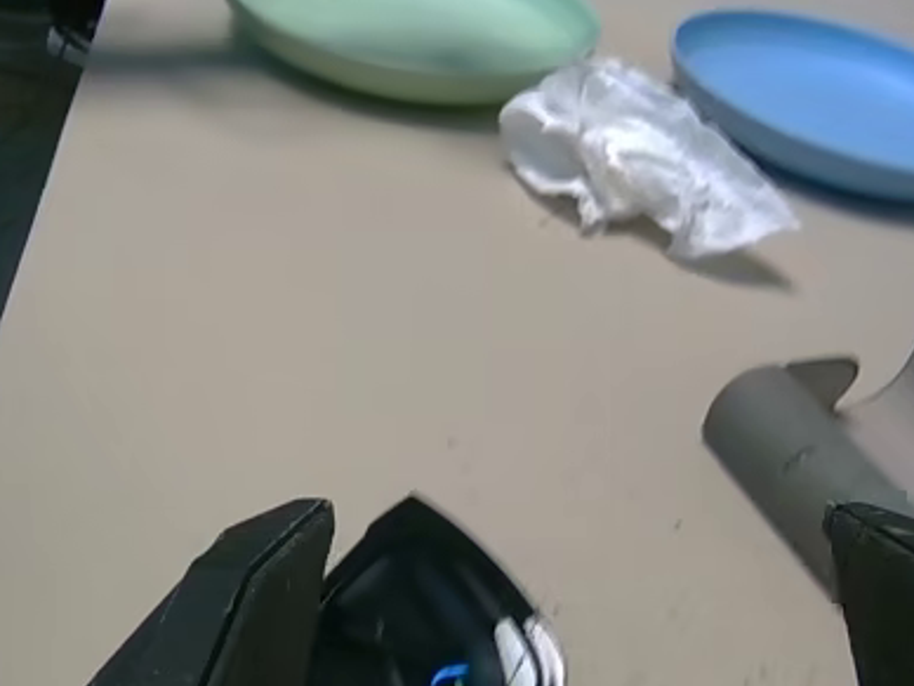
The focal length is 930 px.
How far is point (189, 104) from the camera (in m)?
0.37
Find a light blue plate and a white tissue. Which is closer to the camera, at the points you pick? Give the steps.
Light blue plate: pixel (851, 109), depth: about 50.0 cm
White tissue: pixel (604, 135), depth: about 36.0 cm
Depths: 36.0 < 50.0
Answer: white tissue
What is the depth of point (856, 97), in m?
0.51
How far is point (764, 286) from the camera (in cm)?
35.8
